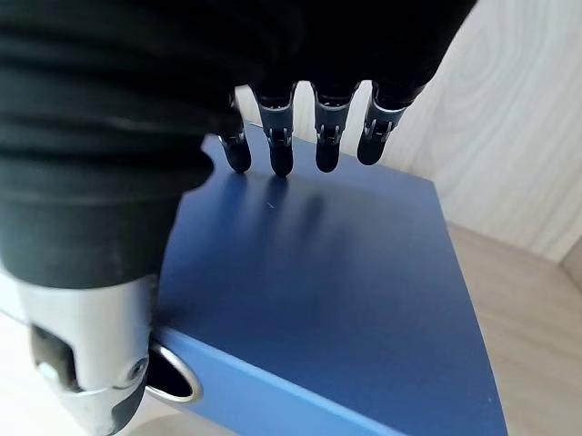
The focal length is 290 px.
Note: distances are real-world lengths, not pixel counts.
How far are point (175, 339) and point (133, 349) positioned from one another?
0.011 metres

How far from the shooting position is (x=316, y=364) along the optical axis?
82 mm

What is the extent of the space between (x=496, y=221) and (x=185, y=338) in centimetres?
33.4

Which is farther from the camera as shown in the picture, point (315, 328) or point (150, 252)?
point (315, 328)

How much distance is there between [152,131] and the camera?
49 millimetres

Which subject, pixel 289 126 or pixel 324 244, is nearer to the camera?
pixel 324 244

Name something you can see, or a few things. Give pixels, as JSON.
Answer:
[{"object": "blue folder", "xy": [317, 272]}]

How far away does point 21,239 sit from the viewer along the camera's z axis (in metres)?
0.054

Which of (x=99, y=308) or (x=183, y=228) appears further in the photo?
(x=183, y=228)

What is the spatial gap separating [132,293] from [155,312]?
2.0 centimetres

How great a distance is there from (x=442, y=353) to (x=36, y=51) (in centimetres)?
12.3

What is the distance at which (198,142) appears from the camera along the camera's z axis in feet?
0.198

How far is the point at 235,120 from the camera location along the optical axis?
6.8cm

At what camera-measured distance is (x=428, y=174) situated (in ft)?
0.986

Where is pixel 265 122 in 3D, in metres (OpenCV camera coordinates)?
(-0.005, -0.056, 0.147)

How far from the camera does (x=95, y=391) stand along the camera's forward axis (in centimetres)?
7.3

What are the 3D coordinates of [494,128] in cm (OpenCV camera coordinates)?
(20.2, -9.6, 26.7)

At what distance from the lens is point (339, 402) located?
0.249ft
